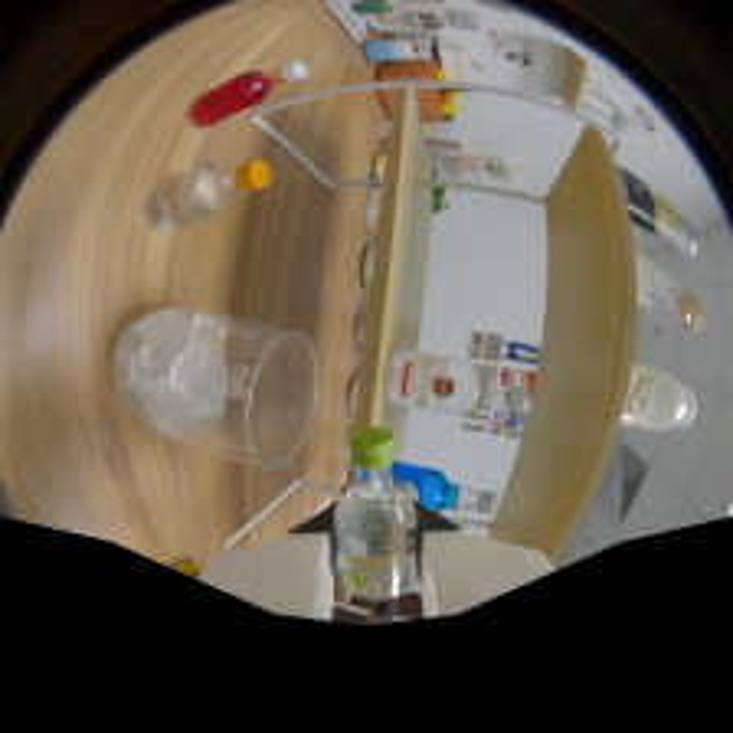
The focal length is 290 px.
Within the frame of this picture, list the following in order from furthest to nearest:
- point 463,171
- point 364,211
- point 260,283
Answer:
point 463,171 → point 364,211 → point 260,283

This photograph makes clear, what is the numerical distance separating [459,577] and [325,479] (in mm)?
555

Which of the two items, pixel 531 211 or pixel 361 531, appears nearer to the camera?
pixel 361 531

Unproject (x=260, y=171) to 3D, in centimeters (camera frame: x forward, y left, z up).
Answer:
(11.7, 5.6, 10.4)

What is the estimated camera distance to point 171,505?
7.45 inches

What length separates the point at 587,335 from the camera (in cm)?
18.3

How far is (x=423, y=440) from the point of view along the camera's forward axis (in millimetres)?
2057

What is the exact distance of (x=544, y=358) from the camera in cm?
29.4

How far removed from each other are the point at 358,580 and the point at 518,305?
2023mm

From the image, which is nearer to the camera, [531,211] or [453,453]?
[531,211]

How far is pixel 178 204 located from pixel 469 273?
196.3 cm

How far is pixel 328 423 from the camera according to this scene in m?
0.548

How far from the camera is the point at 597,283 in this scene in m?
0.163

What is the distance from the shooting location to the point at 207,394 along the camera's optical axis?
97mm

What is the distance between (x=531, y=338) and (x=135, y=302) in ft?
6.817

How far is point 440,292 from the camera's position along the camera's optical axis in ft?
6.193

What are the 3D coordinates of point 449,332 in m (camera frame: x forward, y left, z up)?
(1.908, -0.574, 0.251)
